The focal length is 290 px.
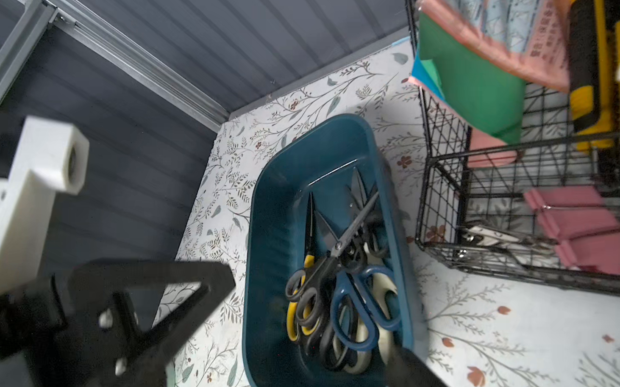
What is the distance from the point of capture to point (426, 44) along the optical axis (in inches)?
7.38

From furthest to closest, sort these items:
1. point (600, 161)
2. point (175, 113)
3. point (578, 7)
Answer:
point (175, 113), point (578, 7), point (600, 161)

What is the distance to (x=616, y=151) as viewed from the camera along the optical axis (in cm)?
19.6

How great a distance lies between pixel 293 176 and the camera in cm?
36.2

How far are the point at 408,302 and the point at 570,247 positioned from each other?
9.1 centimetres

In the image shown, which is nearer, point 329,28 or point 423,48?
point 423,48

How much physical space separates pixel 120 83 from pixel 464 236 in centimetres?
65.9

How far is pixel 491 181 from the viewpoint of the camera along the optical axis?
24.6 centimetres

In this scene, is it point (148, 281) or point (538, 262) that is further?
point (538, 262)

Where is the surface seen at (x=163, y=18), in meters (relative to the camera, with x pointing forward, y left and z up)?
(0.486, 0.261, 0.288)

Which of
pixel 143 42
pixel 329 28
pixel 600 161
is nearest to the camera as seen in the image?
pixel 600 161

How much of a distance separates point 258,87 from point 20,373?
0.582 metres

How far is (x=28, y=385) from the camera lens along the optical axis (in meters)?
0.089

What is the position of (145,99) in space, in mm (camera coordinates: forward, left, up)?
(599, 365, 194)

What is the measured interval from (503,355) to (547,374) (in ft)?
0.071

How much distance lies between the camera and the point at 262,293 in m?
0.303

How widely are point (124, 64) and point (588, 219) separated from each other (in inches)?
28.14

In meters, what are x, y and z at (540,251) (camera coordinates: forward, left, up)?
(0.208, -0.153, -0.037)

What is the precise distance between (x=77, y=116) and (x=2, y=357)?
0.562m

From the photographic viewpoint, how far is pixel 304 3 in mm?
410

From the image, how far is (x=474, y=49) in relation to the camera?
211 millimetres

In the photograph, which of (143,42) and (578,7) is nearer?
(578,7)

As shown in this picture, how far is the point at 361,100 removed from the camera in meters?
0.386
